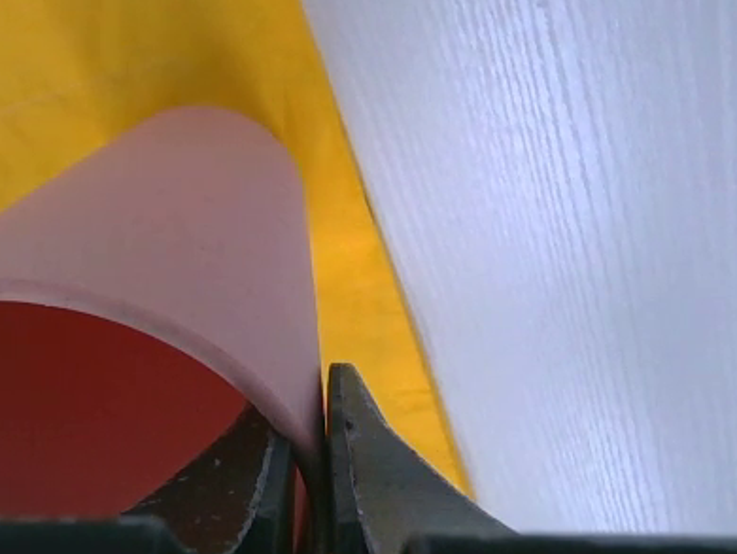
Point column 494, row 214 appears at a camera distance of 10.0 inches.
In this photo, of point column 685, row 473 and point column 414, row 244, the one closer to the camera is point column 414, row 244.
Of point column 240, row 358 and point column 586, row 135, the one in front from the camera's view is point column 240, row 358.
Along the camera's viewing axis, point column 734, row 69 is 9.3 inches out.
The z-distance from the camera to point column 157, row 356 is 7.4 inches.
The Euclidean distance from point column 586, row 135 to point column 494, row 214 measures 1.5 inches.
